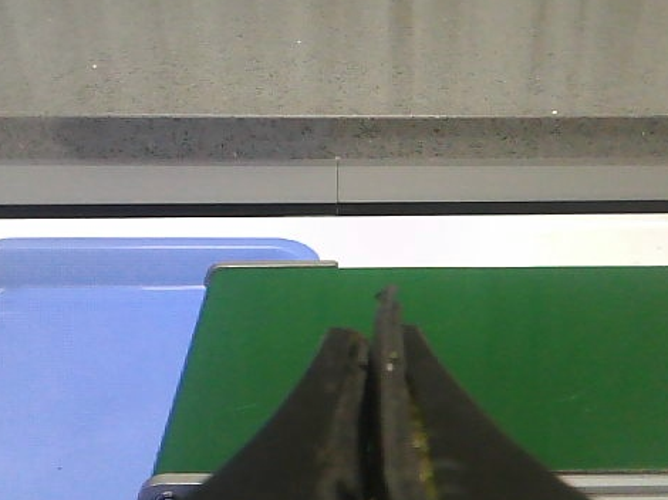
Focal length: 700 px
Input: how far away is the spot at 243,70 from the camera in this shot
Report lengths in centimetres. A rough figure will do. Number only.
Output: 63
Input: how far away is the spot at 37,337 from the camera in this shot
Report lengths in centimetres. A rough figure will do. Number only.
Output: 48
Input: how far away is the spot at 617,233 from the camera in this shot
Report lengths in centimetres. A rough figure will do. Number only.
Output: 57
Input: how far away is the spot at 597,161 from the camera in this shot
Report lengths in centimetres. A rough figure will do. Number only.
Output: 56
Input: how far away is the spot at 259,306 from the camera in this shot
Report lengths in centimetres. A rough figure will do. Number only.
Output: 40
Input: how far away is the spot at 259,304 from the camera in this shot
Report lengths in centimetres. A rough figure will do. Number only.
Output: 40
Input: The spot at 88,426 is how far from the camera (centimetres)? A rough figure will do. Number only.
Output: 42
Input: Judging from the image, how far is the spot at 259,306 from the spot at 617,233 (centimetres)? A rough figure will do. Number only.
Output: 33
